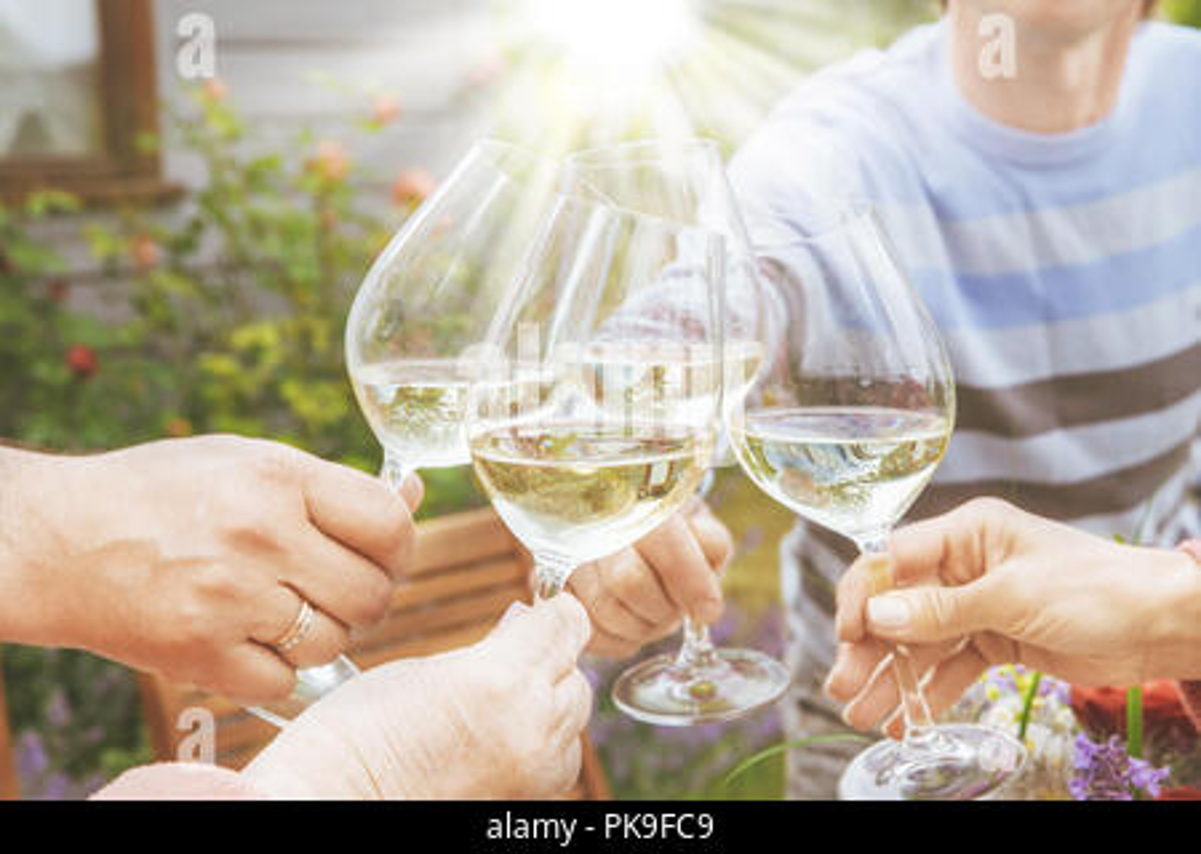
How far is the wine glass at <860, 460> from me, looking through this camera?
a. 137.2 centimeters b. 546.4 centimeters c. 68.8 centimeters d. 273.8 centimeters
Answer:
c.
What is the distance between the wine glass at <860, 460> and the glass stem at <906, 673>, measured point to point?
a. 7.0 centimeters b. 4.8 centimeters c. 3.3 centimeters d. 10.2 centimeters
Answer:
d.
Please verify whether the lens is less than 200 centimeters from the glass stem at <906, 673>.
a. No b. Yes
Answer:
b.
What is the depth value of the spot at pixel <737, 294>?
a. 661.5 centimeters b. 153.3 centimeters c. 318.4 centimeters d. 73.8 centimeters
Answer:
d.
State how much farther from the camera the spot at pixel <999, 356> is than the spot at pixel <1156, 700>.
a. 23.2 centimeters b. 36.1 centimeters
Answer:
b.
How long would a straight line from the spot at pixel <999, 356> to the spot at pixel <484, 561> be?
a. 18.3 centimeters b. 32.7 centimeters
Answer:
b.
How far are the spot at pixel <737, 294> and the spot at pixel <1156, 700> from each other?
a. 23.1 centimeters b. 43.2 centimeters
Answer:
a.
For this image, determine the depth of the spot at pixel <484, 561>.
a. 110.1 centimeters b. 67.8 centimeters
Answer:
a.
